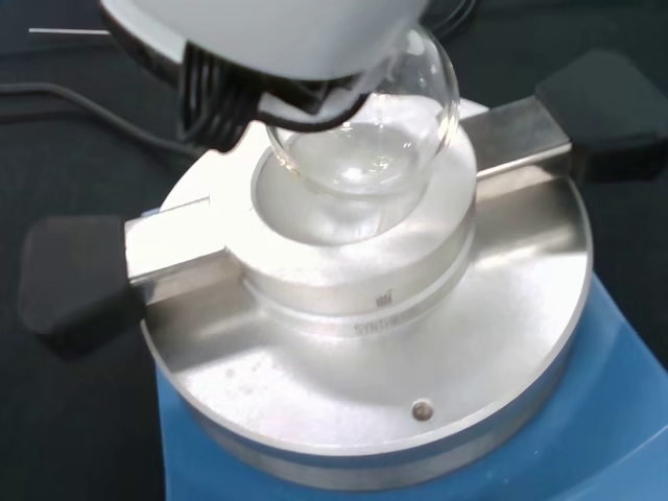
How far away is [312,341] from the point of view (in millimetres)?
190

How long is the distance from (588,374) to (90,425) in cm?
19.7

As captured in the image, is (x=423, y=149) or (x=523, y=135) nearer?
(x=423, y=149)

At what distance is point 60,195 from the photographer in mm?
356

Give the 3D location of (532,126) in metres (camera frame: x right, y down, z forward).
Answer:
(0.061, -0.039, 0.199)

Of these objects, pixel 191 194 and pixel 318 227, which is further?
pixel 191 194

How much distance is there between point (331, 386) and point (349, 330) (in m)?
0.017

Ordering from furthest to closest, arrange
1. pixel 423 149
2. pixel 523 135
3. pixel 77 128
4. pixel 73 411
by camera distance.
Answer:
pixel 77 128 → pixel 73 411 → pixel 523 135 → pixel 423 149

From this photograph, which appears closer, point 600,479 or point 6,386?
point 600,479

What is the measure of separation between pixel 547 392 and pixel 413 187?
2.98 inches

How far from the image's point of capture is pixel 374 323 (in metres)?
0.186

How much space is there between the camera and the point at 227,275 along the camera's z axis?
0.643ft

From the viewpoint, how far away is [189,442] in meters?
0.209

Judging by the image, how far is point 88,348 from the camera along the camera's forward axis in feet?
0.615

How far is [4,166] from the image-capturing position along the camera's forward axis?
376 millimetres

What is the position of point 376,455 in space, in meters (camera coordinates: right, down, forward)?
(0.010, 0.054, 0.171)

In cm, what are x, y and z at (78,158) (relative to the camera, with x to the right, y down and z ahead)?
(-15.0, -5.4, 37.3)

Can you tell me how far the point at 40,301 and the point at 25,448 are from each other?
11.9cm

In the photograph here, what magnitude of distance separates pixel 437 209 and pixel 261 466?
0.308ft

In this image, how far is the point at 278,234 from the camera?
0.184 metres

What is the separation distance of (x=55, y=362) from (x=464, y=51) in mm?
287

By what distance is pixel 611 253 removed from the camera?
296 millimetres

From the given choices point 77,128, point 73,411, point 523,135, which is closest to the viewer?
point 523,135
